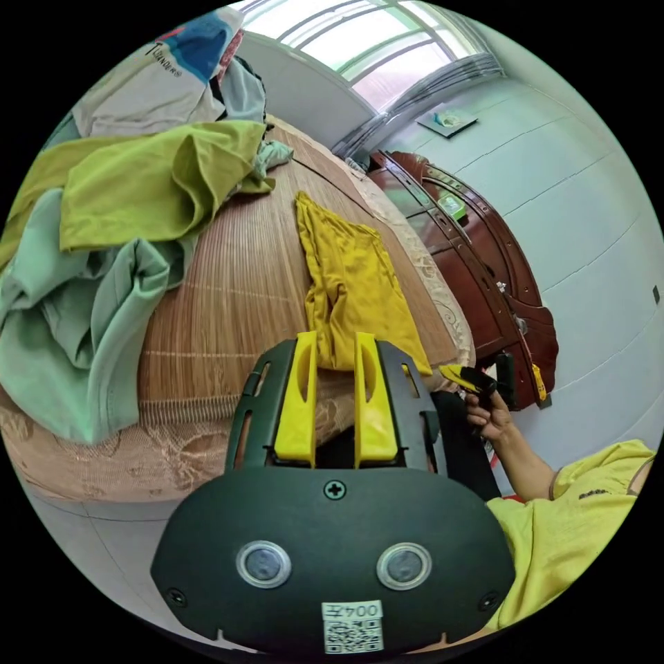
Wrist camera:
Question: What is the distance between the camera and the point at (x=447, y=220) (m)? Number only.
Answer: 1.134

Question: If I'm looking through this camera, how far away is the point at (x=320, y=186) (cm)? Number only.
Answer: 60.0

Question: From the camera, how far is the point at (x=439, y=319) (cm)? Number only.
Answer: 87.7

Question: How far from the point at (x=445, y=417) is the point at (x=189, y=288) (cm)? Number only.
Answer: 59.9

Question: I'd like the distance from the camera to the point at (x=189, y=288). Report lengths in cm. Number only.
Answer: 16.0

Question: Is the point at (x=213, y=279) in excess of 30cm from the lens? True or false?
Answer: false

